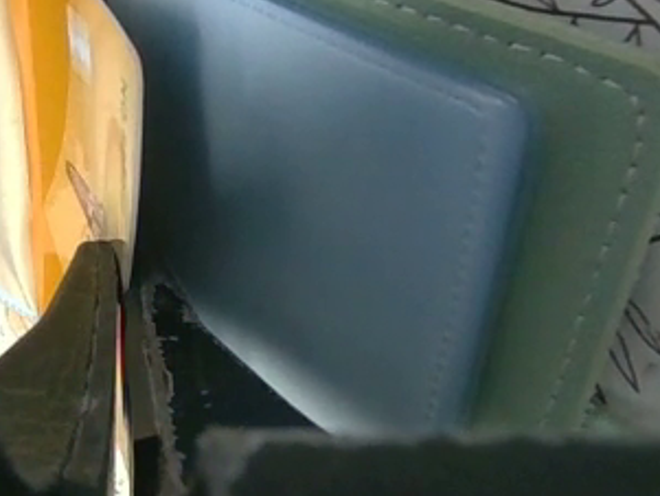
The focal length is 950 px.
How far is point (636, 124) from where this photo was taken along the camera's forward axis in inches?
3.65

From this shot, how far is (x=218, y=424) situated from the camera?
0.271ft

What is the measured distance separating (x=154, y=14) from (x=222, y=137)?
0.02 m

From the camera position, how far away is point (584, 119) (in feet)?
0.31

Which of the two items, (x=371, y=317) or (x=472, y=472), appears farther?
(x=371, y=317)

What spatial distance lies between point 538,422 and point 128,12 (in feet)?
0.24

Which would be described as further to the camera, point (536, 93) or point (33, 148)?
point (33, 148)

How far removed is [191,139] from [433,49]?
0.134 feet

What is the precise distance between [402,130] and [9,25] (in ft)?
0.25

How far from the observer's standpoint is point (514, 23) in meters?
0.10

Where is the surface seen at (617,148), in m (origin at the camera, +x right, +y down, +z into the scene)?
(0.026, -0.010, 0.095)

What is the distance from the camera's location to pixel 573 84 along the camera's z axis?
9.5cm

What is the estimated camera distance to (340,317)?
0.12 m

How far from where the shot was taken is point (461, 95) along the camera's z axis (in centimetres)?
9.9

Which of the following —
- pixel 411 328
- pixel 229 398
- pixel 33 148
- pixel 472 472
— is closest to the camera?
pixel 472 472

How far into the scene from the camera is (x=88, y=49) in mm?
133

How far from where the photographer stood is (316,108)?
0.11 metres

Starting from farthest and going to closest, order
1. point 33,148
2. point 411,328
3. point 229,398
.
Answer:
1. point 33,148
2. point 411,328
3. point 229,398

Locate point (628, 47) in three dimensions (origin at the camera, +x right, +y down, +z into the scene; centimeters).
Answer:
(2.7, -1.8, 9.2)

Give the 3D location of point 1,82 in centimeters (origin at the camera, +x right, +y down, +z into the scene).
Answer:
(-5.7, -2.9, 15.7)

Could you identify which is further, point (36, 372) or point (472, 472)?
point (36, 372)

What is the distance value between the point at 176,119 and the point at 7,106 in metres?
0.04

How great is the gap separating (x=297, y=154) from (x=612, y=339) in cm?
4.0
